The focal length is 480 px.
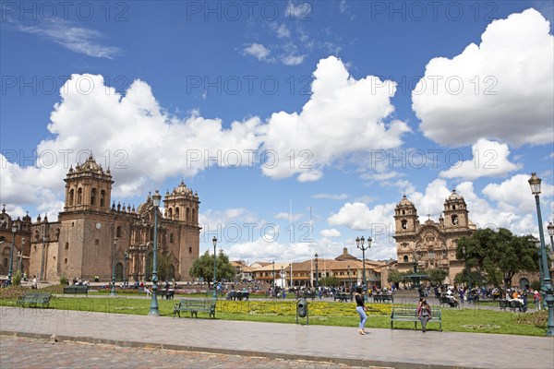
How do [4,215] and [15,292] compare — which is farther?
[4,215]

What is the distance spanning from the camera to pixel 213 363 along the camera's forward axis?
30.8ft

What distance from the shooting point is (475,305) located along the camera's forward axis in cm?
3048

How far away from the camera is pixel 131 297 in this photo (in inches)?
1344

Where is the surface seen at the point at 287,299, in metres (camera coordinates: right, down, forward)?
(0.83, 9.01, 37.53)

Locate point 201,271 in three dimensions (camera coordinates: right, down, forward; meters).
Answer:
(-9.94, 11.52, 63.25)

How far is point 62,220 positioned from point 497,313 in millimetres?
53879

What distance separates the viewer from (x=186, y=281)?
2913 inches

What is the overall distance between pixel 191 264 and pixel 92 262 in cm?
2117

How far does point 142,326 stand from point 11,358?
586 centimetres

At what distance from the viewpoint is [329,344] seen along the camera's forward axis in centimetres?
1152

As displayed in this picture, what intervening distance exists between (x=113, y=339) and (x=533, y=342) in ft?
34.7

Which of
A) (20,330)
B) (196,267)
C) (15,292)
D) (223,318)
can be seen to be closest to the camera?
(20,330)

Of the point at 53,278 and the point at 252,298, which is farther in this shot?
the point at 53,278

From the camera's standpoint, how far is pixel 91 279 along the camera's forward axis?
58.4 m

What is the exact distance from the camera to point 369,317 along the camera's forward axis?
19.2m

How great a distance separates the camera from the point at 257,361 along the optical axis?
383 inches

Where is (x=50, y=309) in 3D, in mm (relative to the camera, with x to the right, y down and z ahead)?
(-9984, 5510, 21094)

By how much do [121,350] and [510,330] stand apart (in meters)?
11.7

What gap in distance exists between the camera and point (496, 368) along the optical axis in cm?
854

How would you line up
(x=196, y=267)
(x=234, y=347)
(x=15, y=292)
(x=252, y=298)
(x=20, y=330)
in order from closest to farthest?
1. (x=234, y=347)
2. (x=20, y=330)
3. (x=15, y=292)
4. (x=252, y=298)
5. (x=196, y=267)

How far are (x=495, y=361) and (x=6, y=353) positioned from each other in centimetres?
982

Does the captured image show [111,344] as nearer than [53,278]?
Yes
